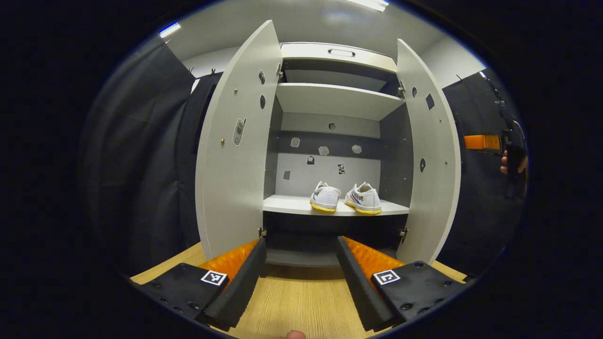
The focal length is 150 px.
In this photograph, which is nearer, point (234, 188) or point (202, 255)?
point (234, 188)

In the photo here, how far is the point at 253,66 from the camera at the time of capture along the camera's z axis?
0.234 m

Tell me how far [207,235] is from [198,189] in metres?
0.070

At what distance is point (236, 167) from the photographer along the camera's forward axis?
0.252 metres

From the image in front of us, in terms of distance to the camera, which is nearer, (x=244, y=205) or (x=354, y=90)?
(x=244, y=205)

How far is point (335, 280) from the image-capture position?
0.427m

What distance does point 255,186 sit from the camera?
35.8 centimetres

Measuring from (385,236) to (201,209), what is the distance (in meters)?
0.661

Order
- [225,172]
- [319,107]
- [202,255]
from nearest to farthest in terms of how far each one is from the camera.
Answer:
[225,172] → [202,255] → [319,107]

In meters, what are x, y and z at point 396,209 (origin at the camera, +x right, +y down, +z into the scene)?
(0.322, 0.147, 0.418)

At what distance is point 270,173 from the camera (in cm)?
56.6

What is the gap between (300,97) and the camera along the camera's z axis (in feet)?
1.713

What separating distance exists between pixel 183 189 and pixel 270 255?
737 mm

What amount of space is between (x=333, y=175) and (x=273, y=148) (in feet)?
1.001

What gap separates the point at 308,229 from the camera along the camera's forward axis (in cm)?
71.2

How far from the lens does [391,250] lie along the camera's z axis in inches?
17.05

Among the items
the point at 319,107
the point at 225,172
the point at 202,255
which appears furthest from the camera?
the point at 319,107

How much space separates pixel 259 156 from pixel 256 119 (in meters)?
0.108

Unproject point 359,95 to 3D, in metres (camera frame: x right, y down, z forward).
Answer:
(0.215, -0.314, 0.458)

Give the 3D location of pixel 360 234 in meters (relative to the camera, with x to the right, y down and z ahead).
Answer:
(0.301, 0.361, 0.659)

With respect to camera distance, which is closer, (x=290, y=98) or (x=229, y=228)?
(x=229, y=228)

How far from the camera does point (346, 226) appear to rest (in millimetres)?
710

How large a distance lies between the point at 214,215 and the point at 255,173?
18.7cm
